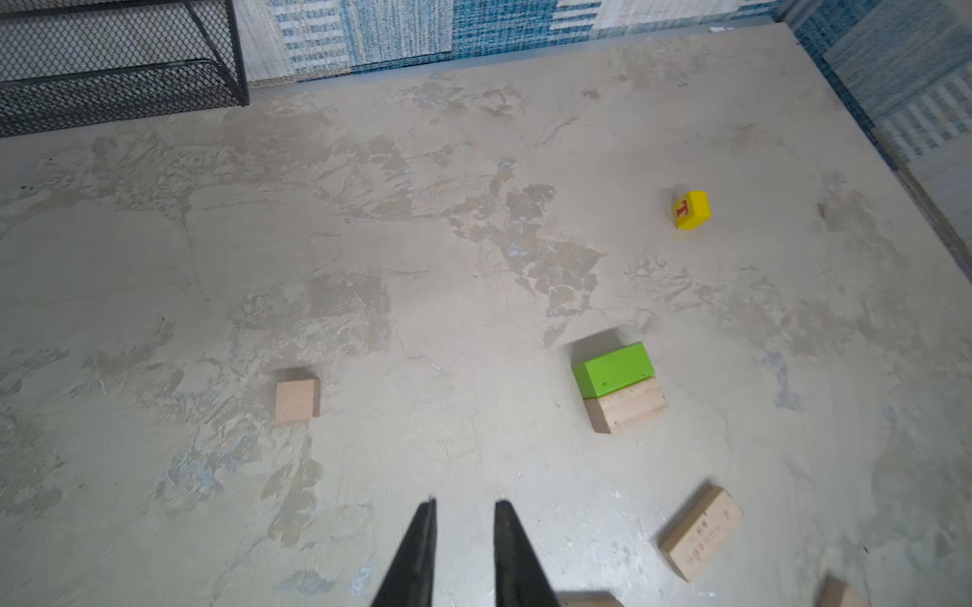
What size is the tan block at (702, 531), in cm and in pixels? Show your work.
Physical size ≈ 7.6 cm
Edge pixels: (672, 567), (731, 499)
Apparent size = √((731 - 672)² + (567 - 499)²) = 90 px
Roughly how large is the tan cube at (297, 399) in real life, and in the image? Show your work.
Physical size ≈ 3.3 cm
Edge pixels: (276, 402), (318, 398)
Apparent size = √((318 - 276)² + (402 - 398)²) = 42 px
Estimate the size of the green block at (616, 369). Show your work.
Physical size ≈ 6.7 cm
Edge pixels: (578, 384), (649, 358)
Apparent size = √((649 - 578)² + (384 - 358)²) = 76 px
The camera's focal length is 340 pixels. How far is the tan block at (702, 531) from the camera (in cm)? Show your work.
Distance from the camera = focal length × physical size / apparent size = 340 × 7.6 / 90 = 28.7 cm
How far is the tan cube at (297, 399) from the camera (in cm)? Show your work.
Distance from the camera = focal length × physical size / apparent size = 340 × 3.3 / 42 = 26.7 cm
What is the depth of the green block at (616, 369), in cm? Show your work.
Distance from the camera = focal length × physical size / apparent size = 340 × 6.7 / 76 = 30.0 cm
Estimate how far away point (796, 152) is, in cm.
44.6
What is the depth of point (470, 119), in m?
0.406
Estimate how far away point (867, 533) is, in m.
0.311
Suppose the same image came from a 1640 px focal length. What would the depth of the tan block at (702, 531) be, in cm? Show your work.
Distance from the camera = focal length × physical size / apparent size = 1640 × 7.6 / 90 = 138.5 cm
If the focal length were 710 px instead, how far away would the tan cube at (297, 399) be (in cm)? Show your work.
Distance from the camera = focal length × physical size / apparent size = 710 × 3.3 / 42 = 55.8 cm
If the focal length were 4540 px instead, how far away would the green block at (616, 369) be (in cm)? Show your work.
Distance from the camera = focal length × physical size / apparent size = 4540 × 6.7 / 76 = 400.2 cm
